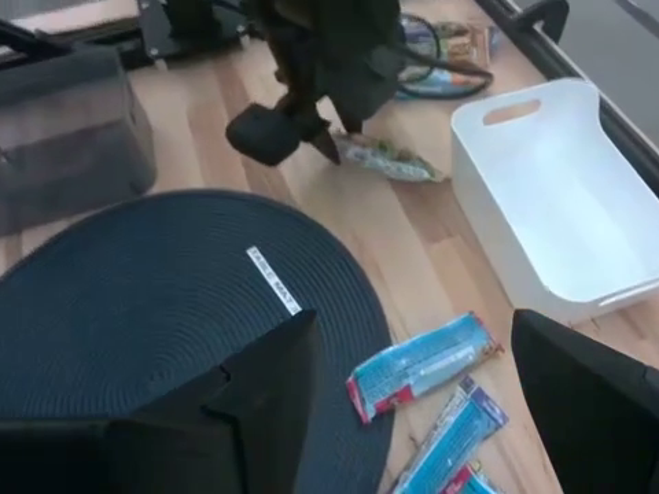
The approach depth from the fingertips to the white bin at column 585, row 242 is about 28 cm.
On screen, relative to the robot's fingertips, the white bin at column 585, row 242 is higher.
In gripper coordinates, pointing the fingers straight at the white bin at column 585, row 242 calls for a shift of 18 cm to the right and 8 cm down.
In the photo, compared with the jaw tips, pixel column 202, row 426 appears lower.
